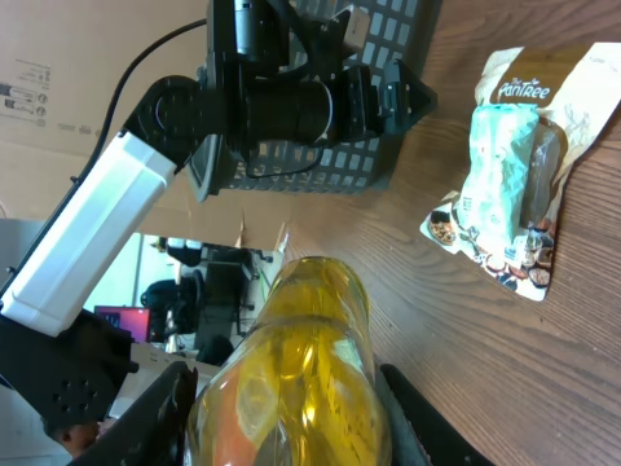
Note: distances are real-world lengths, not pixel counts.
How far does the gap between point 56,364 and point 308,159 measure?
37.1cm

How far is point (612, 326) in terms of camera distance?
0.33 meters

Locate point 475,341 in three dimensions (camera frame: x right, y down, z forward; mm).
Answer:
(176, 116, 455)

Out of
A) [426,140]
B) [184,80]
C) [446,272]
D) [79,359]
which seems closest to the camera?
[184,80]

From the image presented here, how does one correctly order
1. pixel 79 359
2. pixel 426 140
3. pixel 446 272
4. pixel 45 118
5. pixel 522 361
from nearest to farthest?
1. pixel 79 359
2. pixel 522 361
3. pixel 446 272
4. pixel 426 140
5. pixel 45 118

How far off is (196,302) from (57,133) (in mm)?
2600

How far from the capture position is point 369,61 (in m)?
0.55

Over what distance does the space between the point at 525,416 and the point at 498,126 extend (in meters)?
0.26

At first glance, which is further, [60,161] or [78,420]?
[60,161]

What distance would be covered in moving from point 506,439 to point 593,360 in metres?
0.12

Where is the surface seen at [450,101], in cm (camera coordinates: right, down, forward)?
(17.8, -16.7, 53.8)

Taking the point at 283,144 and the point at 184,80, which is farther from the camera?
the point at 283,144

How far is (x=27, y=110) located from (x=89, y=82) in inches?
5.17

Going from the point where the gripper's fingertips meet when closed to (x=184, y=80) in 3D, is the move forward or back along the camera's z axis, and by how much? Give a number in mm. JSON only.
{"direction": "forward", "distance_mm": 232}

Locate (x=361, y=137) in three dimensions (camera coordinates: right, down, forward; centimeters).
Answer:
(4.9, -9.2, 41.0)

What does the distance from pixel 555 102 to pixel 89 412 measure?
0.48m

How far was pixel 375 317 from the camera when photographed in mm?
631

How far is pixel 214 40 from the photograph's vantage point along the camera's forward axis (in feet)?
1.10

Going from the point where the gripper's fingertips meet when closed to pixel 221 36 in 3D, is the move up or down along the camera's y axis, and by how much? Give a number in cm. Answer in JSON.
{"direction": "up", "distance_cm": 19.5}

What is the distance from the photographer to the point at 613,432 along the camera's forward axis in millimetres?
324

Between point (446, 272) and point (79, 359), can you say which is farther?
point (446, 272)

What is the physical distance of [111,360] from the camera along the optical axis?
36.9cm

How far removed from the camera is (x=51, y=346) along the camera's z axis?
339 millimetres

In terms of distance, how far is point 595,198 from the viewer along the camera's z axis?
0.36 meters

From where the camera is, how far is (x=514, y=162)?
35.8cm

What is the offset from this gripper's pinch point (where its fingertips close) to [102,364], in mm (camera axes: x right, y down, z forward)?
(-179, 81, 267)

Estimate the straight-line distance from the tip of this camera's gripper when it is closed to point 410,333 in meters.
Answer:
0.49
